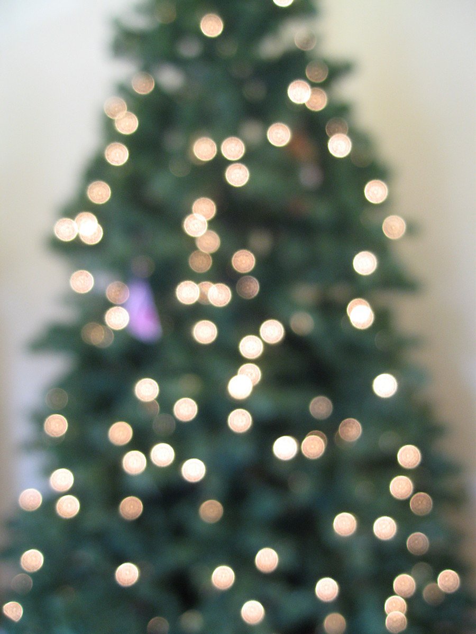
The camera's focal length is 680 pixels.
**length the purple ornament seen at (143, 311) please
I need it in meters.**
0.13 m

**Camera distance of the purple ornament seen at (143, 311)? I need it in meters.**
1.33 m

